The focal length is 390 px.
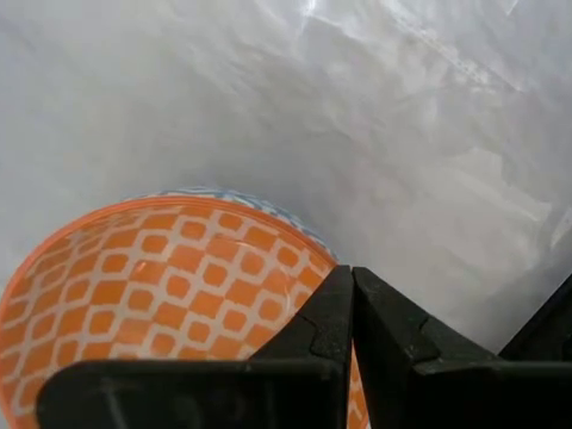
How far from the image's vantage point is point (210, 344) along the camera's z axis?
173mm

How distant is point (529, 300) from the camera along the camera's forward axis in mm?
184

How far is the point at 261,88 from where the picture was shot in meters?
0.155

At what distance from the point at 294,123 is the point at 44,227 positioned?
0.115 m

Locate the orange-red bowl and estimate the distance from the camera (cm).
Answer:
[156, 297], 16.5 cm

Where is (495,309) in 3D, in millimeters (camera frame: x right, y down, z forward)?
(105, 48, 186)

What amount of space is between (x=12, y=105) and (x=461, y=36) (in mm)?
179

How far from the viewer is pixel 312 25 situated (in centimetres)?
14.8

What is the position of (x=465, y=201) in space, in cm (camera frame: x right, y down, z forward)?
(8.2, -0.6, 17.0)

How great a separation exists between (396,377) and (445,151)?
0.412 feet

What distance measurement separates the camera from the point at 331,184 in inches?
6.59

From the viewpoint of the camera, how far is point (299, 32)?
0.489 feet

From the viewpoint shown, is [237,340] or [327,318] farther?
[237,340]

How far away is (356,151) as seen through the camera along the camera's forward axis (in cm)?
16.3

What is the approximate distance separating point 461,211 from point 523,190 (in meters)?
0.030

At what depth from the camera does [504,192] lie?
0.554ft

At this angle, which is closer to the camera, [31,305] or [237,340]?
[31,305]
